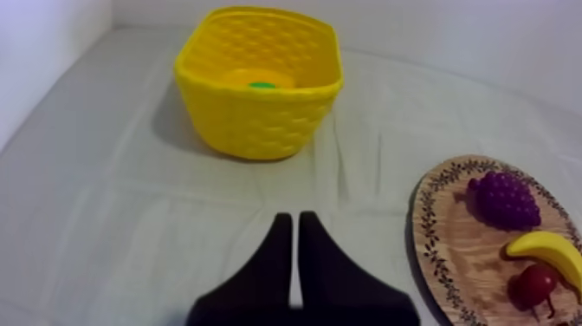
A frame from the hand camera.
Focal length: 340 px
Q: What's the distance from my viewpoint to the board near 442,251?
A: Around 14.0 in.
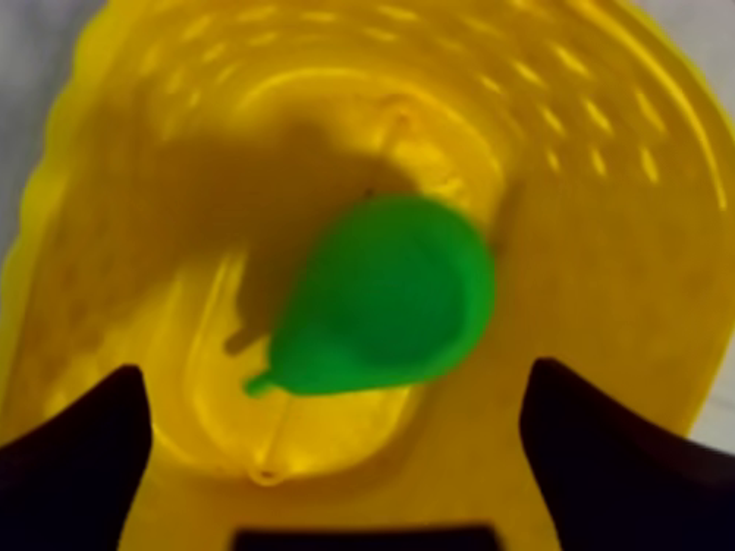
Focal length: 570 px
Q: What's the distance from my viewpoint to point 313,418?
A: Around 9.6 in.
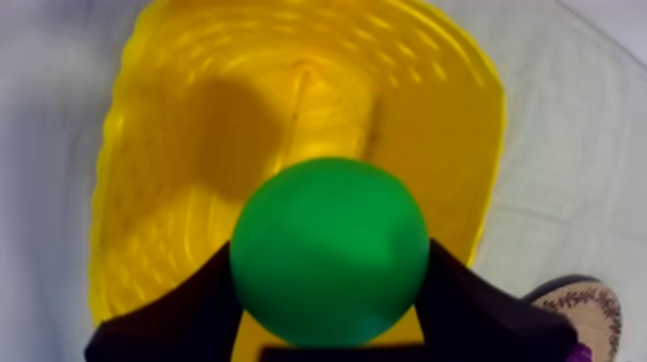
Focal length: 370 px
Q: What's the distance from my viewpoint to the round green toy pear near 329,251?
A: Around 4.1 in.
